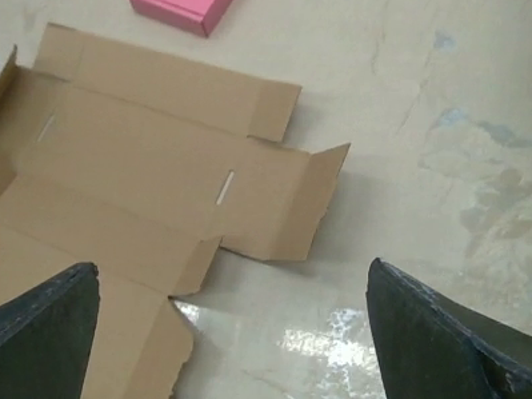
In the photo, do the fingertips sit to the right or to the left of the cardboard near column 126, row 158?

right

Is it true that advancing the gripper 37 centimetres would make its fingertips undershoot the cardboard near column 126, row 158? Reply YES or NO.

NO

